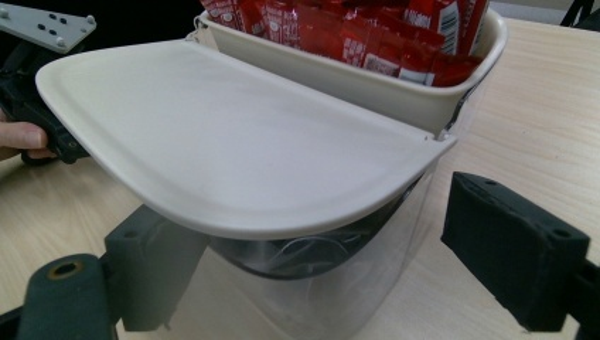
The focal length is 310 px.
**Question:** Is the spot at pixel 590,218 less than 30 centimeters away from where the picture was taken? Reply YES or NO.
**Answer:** YES

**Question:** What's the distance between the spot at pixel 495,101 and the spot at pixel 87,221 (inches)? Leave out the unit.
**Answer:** 15.6

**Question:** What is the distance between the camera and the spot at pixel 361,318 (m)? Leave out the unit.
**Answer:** 0.169

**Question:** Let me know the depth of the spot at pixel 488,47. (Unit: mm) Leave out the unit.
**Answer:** 130

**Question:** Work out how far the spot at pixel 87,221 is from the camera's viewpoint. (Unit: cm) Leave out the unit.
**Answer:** 27.0

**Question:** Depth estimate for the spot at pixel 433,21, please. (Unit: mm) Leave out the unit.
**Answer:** 116

